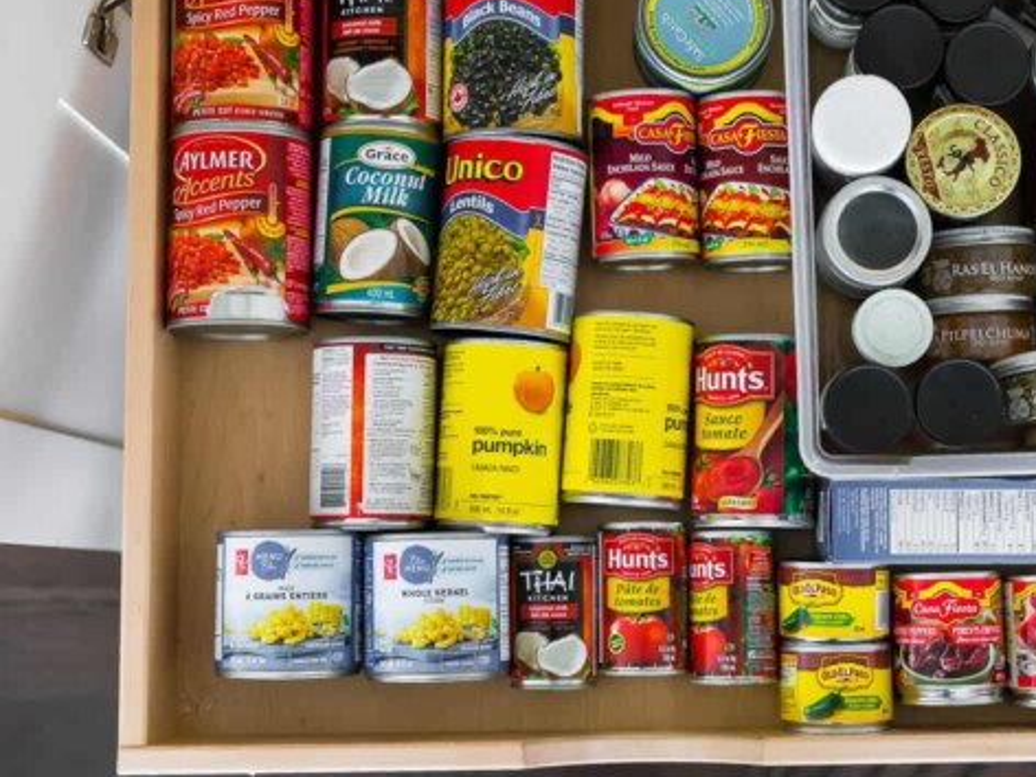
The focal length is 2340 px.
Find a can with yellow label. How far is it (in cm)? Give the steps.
Pixel: (501, 435)
Edge pixels: (494, 532), (505, 339)
Size in pixels = sqrt((505 - 494)^2 + (532 - 339)^2) = 193 px
Physical size: about 11.1 cm
Distance = focal length * physical size / size in pixels = 2340 * 11.1 / 193 = 134.6 cm
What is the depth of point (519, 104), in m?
1.356
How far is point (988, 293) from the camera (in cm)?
132.6
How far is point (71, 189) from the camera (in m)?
1.433
